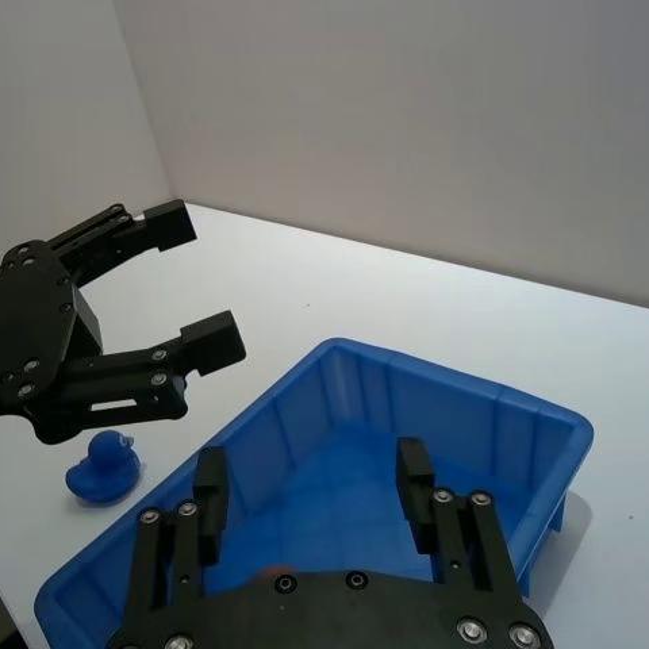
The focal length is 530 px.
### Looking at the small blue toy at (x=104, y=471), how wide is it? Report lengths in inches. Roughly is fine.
To grasp the small blue toy at (x=104, y=471), the gripper must open about 2 in.

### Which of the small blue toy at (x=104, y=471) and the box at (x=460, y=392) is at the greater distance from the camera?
When the small blue toy at (x=104, y=471) and the box at (x=460, y=392) are compared by camera distance, the farther is the small blue toy.

